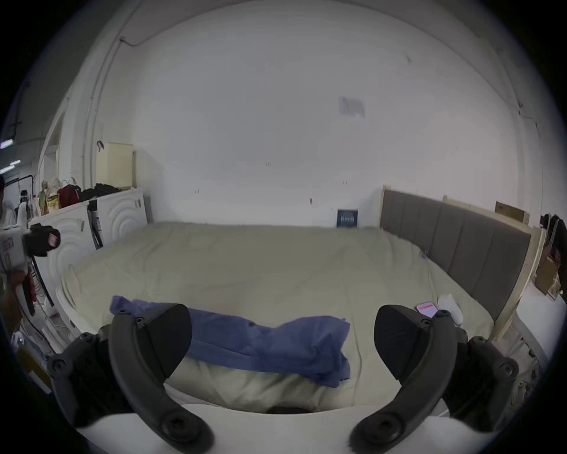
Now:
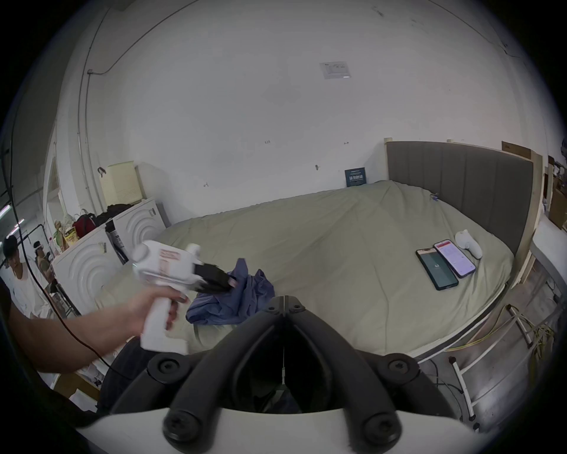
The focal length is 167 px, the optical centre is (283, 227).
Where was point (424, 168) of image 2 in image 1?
[418, 223]
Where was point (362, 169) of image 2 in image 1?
[355, 212]
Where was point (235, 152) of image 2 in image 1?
[234, 167]
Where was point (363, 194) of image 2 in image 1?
[352, 238]
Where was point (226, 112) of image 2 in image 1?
[237, 123]
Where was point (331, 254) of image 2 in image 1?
[310, 300]
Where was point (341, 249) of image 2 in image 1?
[321, 296]
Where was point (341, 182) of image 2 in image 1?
[332, 221]
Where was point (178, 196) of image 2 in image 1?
[167, 194]
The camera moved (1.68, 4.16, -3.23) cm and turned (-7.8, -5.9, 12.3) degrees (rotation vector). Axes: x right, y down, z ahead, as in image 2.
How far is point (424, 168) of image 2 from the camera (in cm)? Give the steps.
In image 1: (418, 223)
Lens distortion: too large to triangulate
Depth by eye ~ 65.7 cm
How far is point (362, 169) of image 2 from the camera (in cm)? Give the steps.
In image 1: (355, 212)
Lens distortion: too large to triangulate
Depth by eye ~ 123.5 cm
